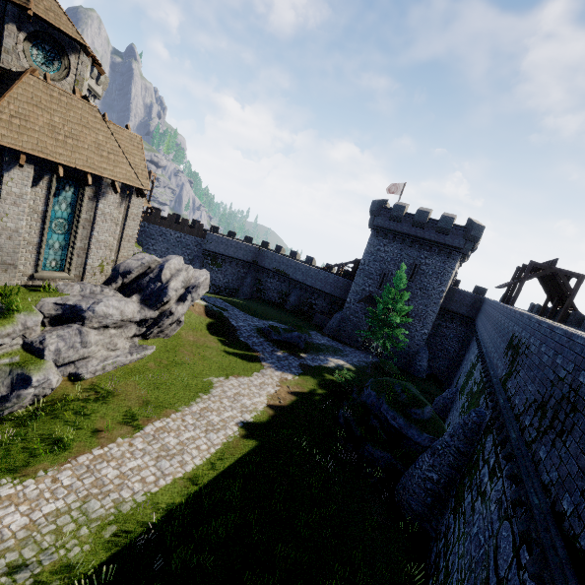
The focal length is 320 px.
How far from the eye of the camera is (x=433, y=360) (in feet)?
121

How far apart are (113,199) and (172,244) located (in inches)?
1197

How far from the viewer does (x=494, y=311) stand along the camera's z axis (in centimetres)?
2043

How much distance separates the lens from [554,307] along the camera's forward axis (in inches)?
918

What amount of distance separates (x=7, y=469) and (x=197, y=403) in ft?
26.1

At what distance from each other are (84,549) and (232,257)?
4113cm

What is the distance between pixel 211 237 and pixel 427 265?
97.6 feet

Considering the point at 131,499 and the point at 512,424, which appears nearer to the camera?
the point at 512,424

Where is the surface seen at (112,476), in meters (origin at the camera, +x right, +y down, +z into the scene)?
(-6.52, 6.66, 11.32)

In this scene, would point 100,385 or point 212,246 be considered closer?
point 100,385

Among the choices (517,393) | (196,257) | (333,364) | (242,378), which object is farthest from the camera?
(196,257)

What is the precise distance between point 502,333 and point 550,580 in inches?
474

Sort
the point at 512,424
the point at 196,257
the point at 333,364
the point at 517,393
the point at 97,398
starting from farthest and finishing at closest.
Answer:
the point at 196,257
the point at 333,364
the point at 97,398
the point at 517,393
the point at 512,424

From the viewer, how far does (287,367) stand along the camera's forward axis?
25349 mm

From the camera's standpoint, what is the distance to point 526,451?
6182 millimetres

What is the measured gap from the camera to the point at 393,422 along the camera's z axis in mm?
17792

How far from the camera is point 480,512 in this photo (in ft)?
29.6

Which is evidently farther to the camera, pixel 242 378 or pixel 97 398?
pixel 242 378

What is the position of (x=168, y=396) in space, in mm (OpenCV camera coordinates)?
(-6564, 5513, 16620)

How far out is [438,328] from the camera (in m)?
36.6

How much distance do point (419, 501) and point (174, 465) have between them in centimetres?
1070

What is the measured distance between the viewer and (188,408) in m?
16.4

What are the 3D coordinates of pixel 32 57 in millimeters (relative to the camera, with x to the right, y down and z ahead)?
(-12580, -11336, 15160)
